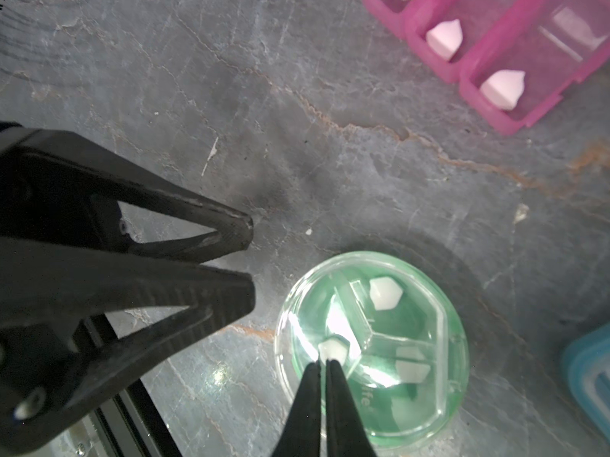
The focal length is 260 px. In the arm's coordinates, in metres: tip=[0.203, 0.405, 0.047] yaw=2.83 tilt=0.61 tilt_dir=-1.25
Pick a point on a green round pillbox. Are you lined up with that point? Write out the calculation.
Green round pillbox: at (395, 317)
Going straight down, the gripper lands at: (339, 353)
Offset right in the picture: about 0.023 m
Offset up in the picture: about 0.017 m
Picture right, in the arm's axes = (cos(yaw), sin(yaw)) = (cos(2.83), sin(2.83)) = (-0.952, 0.307)
Picture up, in the arm's axes = (-sin(yaw), cos(yaw)) = (-0.307, -0.952)
Move = offset right * picture right + offset up * picture up = 0.023 * (-0.952, 0.307) + 0.017 * (-0.307, -0.952) = (-0.027, -0.009) m
New position = tip + move = (0.203, 0.405) + (-0.027, -0.009) = (0.176, 0.396) m
Length of the move = sqrt((-0.027)^2 + (-0.009)^2) = 0.028 m
Lined up (within 0.02 m)? 0.028 >= 0.02, so no
